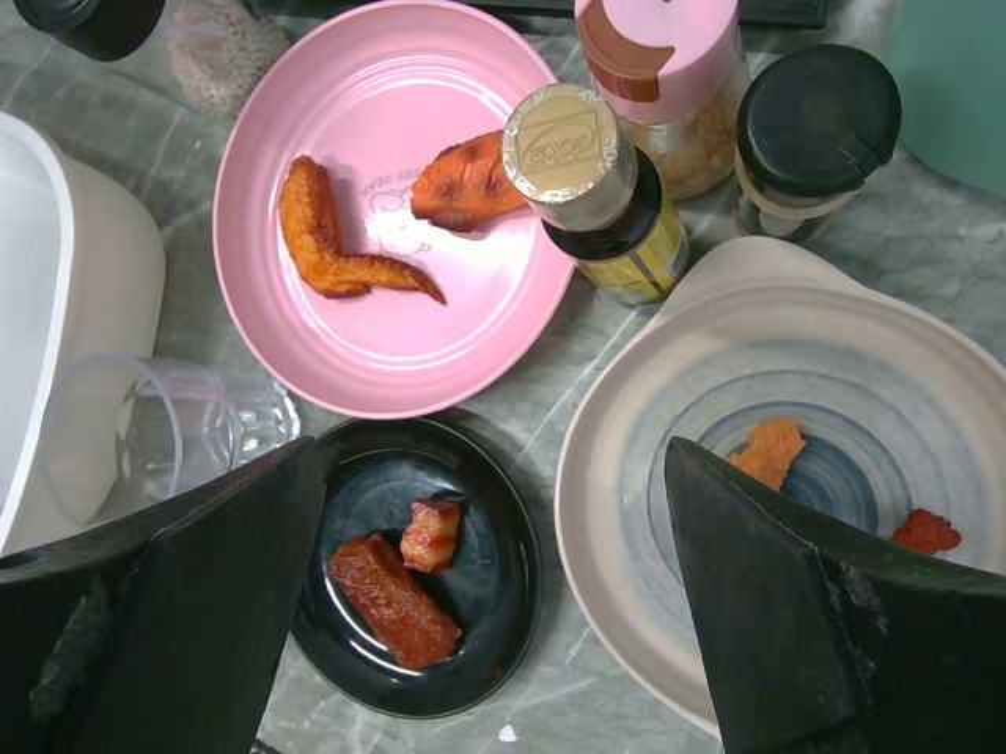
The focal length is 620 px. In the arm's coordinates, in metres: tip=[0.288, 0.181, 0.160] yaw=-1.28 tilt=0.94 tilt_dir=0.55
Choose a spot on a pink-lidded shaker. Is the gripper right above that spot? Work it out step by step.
Pink-lidded shaker: pixel (665, 58)
Spot straight below the gripper: (606, 422)
Offset right in the picture ≈ 0.038 m
Offset up in the picture ≈ 0.109 m
Picture right, in the arm's axes = (cos(yaw), sin(yaw)) = (cos(-1.28), sin(-1.28)) = (0.287, -0.958)
Picture up, in the arm's axes = (-sin(yaw), cos(yaw)) = (0.958, 0.287)
Move = offset right · picture right + offset up · picture up = 0.038 · (0.287, -0.958) + 0.109 · (0.958, 0.287) = (0.115, -0.005) m
Goal = tip + move = (0.288, 0.181) + (0.115, -0.005) = (0.403, 0.176) m
Distance to move = √(0.115² + (-0.005)²) = 0.115 m
Lined up (within 0.02 m)? 0.115 ≥ 0.02, so no
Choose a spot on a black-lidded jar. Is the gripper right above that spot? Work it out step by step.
Black-lidded jar: pixel (819, 118)
Spot straight below the gripper: (606, 422)
Offset right in the picture ≈ 0.077 m
Offset up in the picture ≈ 0.087 m
Picture right, in the arm's axes = (cos(yaw), sin(yaw)) = (cos(-1.28), sin(-1.28)) = (0.287, -0.958)
Picture up, in the arm's axes = (-sin(yaw), cos(yaw)) = (0.958, 0.287)
Move = offset right · picture right + offset up · picture up = 0.077 · (0.287, -0.958) + 0.087 · (0.958, 0.287) = (0.105, -0.049) m
Goal = tip + move = (0.288, 0.181) + (0.105, -0.049) = (0.393, 0.132) m
Distance to move = √(0.105² + (-0.049)²) = 0.116 m
Lined up (within 0.02 m)? 0.116 ≥ 0.02, so no
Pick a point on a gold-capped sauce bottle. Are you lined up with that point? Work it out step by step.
Gold-capped sauce bottle: pixel (594, 192)
Spot straight below the gripper: (606, 422)
Offset right in the picture ≈ 0.026 m
Offset up in the picture ≈ 0.059 m
Picture right, in the arm's axes = (cos(yaw), sin(yaw)) = (cos(-1.28), sin(-1.28)) = (0.287, -0.958)
Picture up, in the arm's axes = (-sin(yaw), cos(yaw)) = (0.958, 0.287)
Move = offset right · picture right + offset up · picture up = 0.026 · (0.287, -0.958) + 0.059 · (0.958, 0.287) = (0.064, -0.008) m
Goal = tip + move = (0.288, 0.181) + (0.064, -0.008) = (0.352, 0.173) m
Distance to move = √(0.064² + (-0.008)²) = 0.064 m
Lined up (within 0.02 m)? 0.064 ≥ 0.02, so no
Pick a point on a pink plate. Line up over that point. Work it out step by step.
Pink plate: pixel (400, 79)
Spot straight below the gripper: (606, 422)
Offset right in the picture ≈ -0.104 m
Offset up in the picture ≈ 0.171 m
Picture right, in the arm's axes = (cos(yaw), sin(yaw)) = (cos(-1.28), sin(-1.28)) = (0.287, -0.958)
Picture up, in the arm's axes = (-sin(yaw), cos(yaw)) = (0.958, 0.287)
Move = offset right · picture right + offset up · picture up = -0.104 · (0.287, -0.958) + 0.171 · (0.958, 0.287) = (0.134, 0.149) m
Goal = tip + move = (0.288, 0.181) + (0.134, 0.149) = (0.422, 0.330) m
Distance to move = √(0.134² + 0.149²) = 0.200 m
Already lined up (within 0.02 m)? 0.200 ≥ 0.02, so no
